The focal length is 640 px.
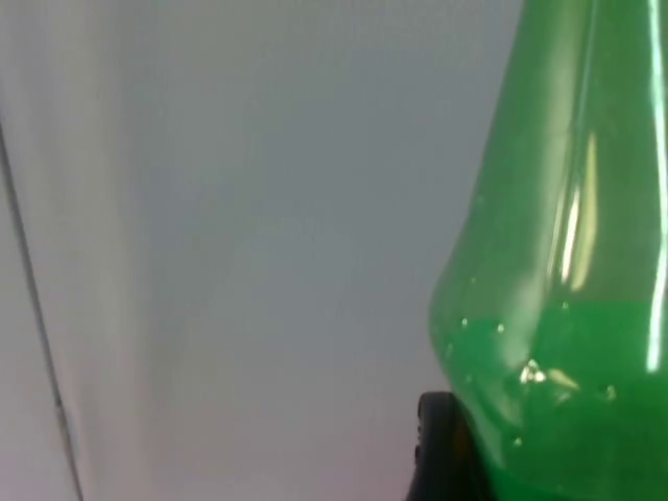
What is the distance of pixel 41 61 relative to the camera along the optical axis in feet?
0.845

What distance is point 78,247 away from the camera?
0.309 metres

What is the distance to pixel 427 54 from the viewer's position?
263 millimetres

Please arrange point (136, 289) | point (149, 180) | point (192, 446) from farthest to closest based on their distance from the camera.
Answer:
point (192, 446), point (136, 289), point (149, 180)

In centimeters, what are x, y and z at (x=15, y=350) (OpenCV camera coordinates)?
(-17.2, 4.7, 34.4)

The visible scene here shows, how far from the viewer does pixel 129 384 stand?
362 millimetres

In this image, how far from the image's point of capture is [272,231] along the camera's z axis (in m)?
0.308

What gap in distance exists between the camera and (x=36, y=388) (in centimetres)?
36.0

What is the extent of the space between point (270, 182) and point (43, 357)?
164mm

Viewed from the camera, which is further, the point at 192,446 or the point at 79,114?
the point at 192,446

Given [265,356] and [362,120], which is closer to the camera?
[362,120]

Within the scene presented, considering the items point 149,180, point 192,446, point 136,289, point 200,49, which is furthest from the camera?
point 192,446

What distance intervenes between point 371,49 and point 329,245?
96 mm

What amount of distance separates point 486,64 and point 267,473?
0.925 ft

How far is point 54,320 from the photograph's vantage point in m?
0.333

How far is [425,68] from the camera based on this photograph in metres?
0.266

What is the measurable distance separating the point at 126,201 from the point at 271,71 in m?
0.092

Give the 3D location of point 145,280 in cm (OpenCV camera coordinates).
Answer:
(-9.6, 0.9, 32.2)

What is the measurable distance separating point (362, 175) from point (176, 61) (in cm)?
9.3

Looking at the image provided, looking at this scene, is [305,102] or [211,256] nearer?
[305,102]

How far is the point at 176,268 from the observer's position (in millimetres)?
318

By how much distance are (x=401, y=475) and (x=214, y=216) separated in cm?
22.2

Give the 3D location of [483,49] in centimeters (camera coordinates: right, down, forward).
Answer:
(5.9, -8.6, 26.2)
